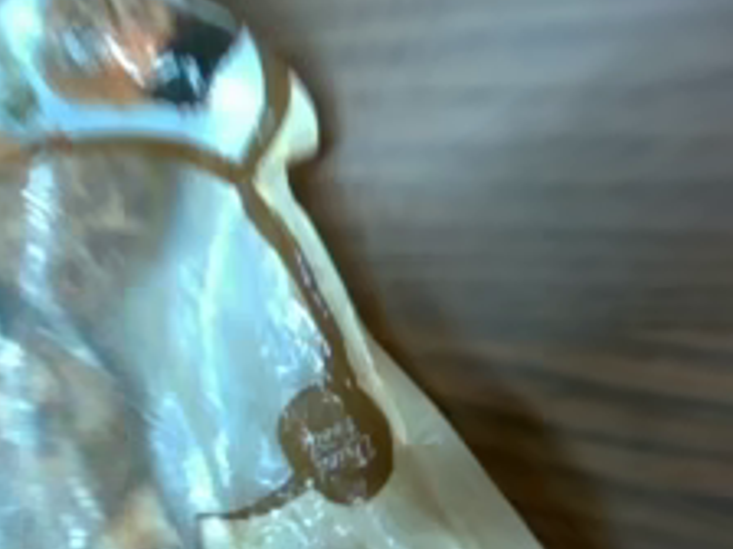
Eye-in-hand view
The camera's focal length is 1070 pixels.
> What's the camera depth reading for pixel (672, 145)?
216 millimetres
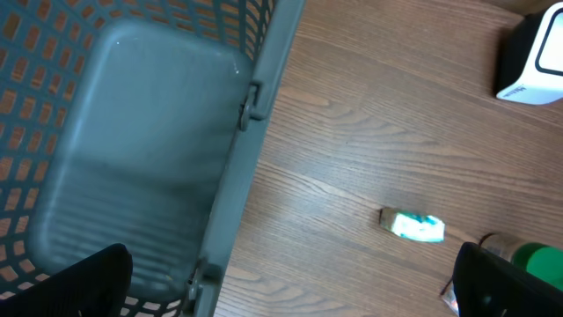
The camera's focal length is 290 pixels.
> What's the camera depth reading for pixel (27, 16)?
293 millimetres
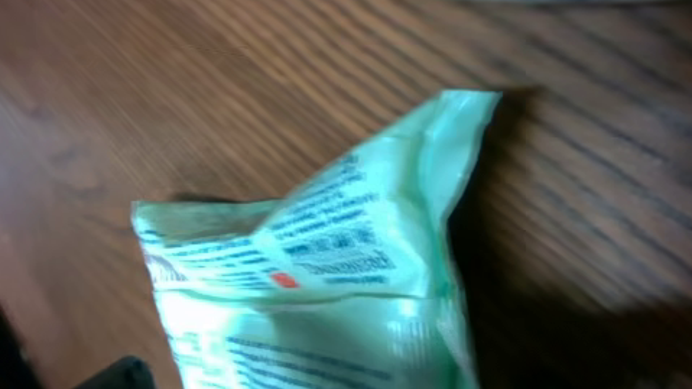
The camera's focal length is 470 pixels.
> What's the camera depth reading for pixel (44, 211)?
250 millimetres
